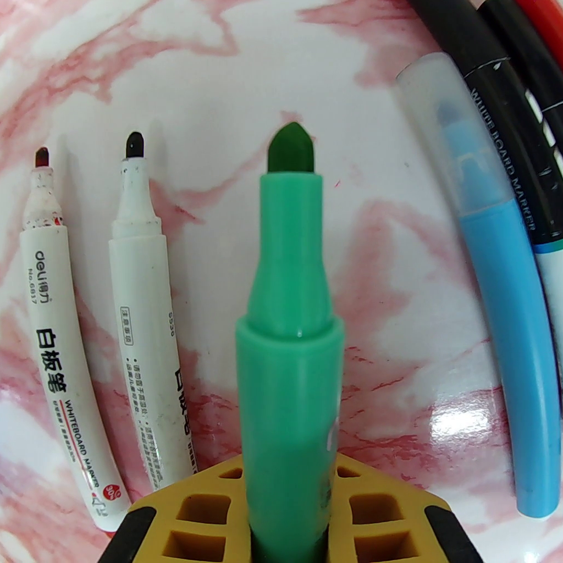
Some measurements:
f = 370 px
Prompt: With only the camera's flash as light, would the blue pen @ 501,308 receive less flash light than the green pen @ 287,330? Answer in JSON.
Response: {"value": "yes"}

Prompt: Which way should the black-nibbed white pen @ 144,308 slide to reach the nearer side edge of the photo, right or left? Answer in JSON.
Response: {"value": "left"}

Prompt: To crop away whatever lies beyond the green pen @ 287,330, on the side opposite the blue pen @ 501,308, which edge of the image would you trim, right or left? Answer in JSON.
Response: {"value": "left"}

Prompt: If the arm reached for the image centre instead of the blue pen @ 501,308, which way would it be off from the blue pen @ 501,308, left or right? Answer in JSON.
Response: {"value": "left"}

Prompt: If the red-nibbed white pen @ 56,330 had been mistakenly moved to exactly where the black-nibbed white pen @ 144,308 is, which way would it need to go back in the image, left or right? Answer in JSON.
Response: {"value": "left"}

